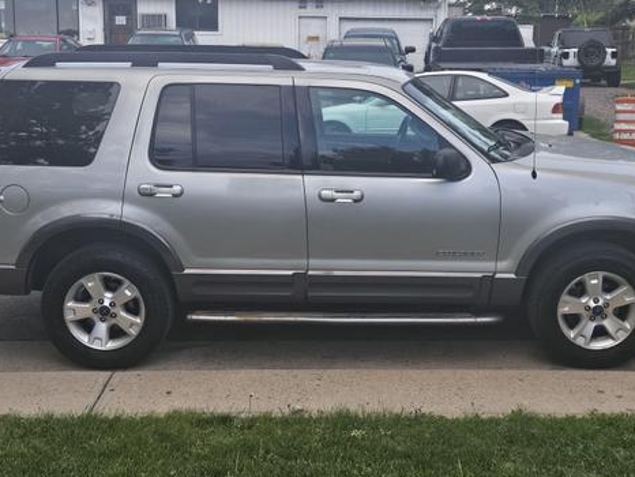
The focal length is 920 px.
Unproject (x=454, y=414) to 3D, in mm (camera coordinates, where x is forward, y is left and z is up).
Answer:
(4485, -663, -853)

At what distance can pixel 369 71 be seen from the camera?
5471 millimetres

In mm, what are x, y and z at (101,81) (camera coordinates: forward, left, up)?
(5296, 1247, 909)

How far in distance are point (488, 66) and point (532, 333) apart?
34.7 ft

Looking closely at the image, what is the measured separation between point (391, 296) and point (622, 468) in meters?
1.81

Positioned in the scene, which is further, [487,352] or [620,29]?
[620,29]

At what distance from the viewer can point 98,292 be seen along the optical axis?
5.21 meters

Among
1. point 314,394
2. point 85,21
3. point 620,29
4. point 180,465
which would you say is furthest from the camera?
point 620,29

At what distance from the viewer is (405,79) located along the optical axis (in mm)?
5522

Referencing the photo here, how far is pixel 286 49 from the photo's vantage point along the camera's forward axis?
263 inches

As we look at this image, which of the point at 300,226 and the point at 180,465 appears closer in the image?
the point at 180,465

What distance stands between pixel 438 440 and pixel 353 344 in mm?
1870

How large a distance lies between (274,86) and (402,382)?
1.81 meters

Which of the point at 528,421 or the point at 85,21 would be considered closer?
the point at 528,421

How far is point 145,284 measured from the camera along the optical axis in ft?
17.0

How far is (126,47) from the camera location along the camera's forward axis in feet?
19.3

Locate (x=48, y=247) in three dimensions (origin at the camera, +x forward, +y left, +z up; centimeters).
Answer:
(532, 155, -5)

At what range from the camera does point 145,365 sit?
5378 mm

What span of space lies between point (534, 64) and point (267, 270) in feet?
42.4

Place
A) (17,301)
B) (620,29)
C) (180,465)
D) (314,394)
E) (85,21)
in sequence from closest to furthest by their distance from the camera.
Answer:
(180,465) < (314,394) < (17,301) < (85,21) < (620,29)

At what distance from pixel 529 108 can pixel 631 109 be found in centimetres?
245

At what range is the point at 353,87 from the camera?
17.3 ft

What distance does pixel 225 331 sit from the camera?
610 cm
